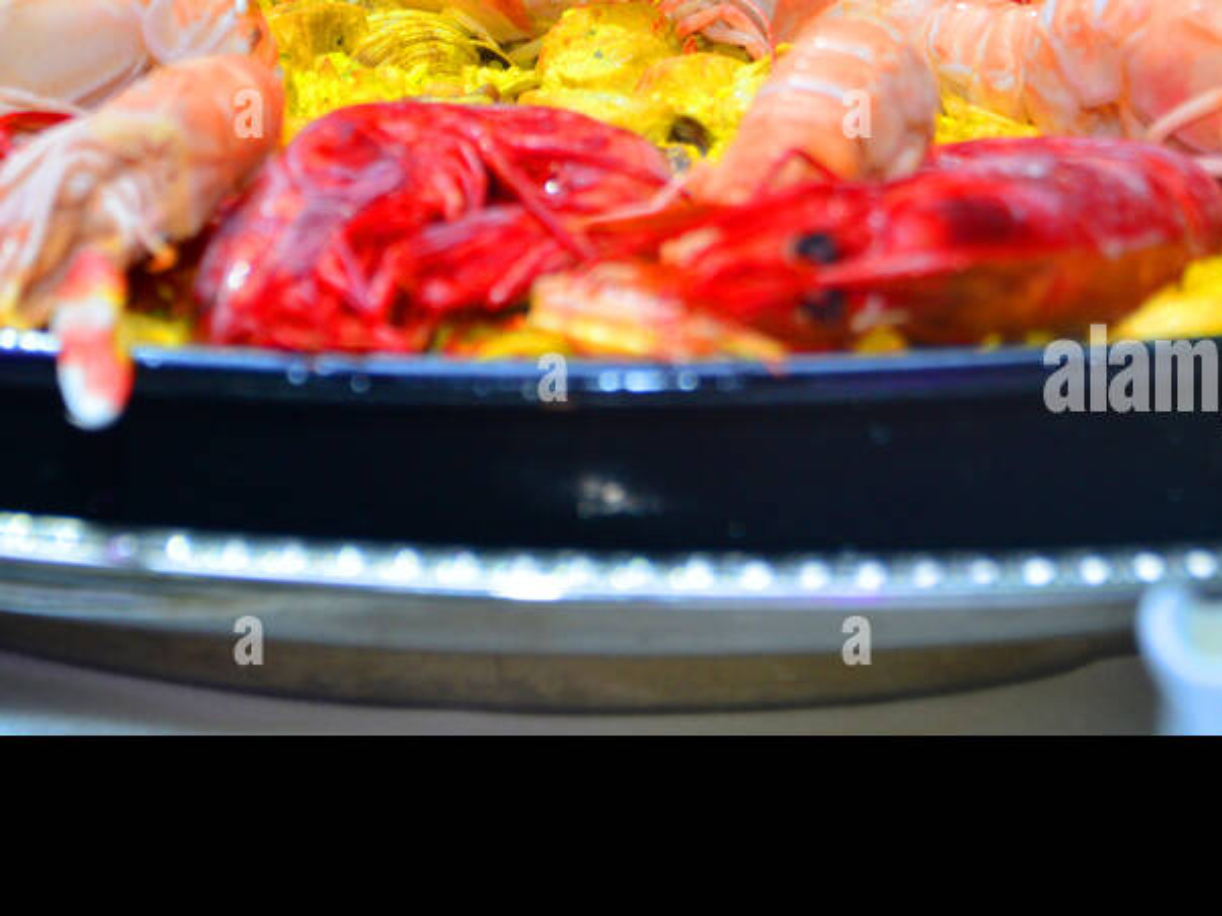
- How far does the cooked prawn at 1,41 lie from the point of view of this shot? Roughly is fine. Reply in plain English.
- In camera coordinates, the cooked prawn at 1,41 has a depth of 69 cm.
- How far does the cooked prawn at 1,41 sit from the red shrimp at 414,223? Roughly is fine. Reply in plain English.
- The segment joining the red shrimp at 414,223 and the cooked prawn at 1,41 has a length of 9 cm.
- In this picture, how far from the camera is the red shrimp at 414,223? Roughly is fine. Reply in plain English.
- The camera sees the red shrimp at 414,223 at a depth of 65 cm.
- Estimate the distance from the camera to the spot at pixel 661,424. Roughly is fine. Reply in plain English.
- Relative to the camera, the spot at pixel 661,424 sits at a depth of 61 cm.
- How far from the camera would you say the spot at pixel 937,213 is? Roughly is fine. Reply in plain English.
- The camera is separated from the spot at pixel 937,213 by 64 cm.
